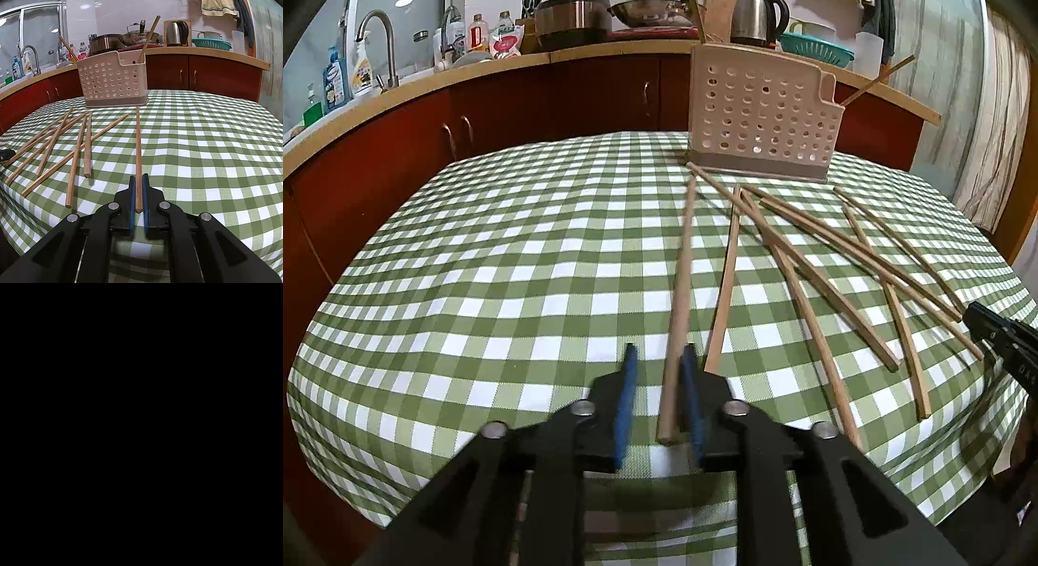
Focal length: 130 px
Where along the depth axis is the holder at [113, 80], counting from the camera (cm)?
Approx. 30.1 cm.
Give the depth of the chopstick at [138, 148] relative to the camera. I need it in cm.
Approx. 17.3 cm.
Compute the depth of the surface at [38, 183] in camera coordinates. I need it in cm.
Approx. 12.9 cm.
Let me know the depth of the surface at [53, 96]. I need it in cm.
Approx. 70.0 cm.
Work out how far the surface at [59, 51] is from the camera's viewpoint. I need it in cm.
Approx. 95.9 cm.
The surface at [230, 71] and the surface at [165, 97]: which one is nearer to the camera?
The surface at [165, 97].
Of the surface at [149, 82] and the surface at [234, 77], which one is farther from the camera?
The surface at [149, 82].
